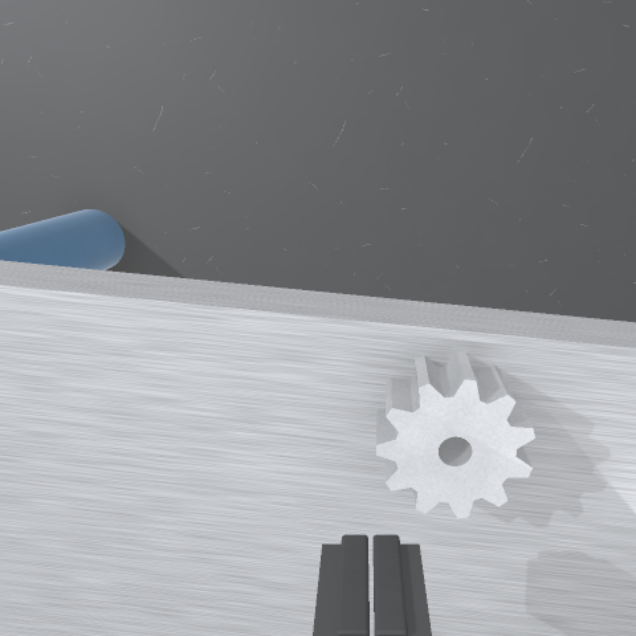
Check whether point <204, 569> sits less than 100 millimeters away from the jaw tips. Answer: Yes
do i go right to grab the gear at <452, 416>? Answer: Yes
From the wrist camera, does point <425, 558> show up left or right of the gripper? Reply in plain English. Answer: With respect to the fingers, point <425, 558> is located on the right.
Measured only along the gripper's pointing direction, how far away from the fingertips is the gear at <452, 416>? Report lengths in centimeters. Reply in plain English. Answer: The approach-axis offset between the TCP and the gear at <452, 416> is 2.0 centimeters.
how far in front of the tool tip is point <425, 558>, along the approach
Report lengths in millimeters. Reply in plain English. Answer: The forward offset of point <425, 558> from the gripper's fingertips along the gripper's pointing direction is 41 millimeters.
